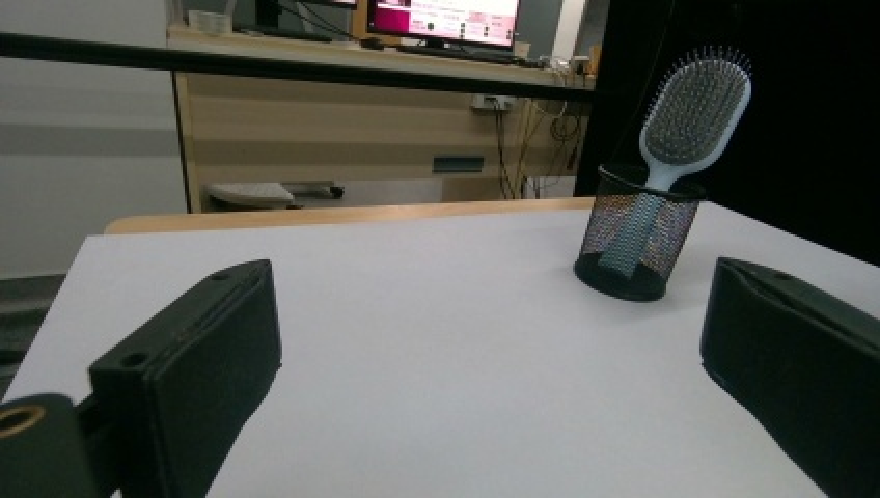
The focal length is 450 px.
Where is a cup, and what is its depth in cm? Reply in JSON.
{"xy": [640, 216], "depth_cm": 36.4}
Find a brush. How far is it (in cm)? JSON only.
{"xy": [704, 94], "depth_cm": 38.3}
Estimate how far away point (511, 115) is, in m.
1.642
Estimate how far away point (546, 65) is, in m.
1.732
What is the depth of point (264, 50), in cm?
121.1
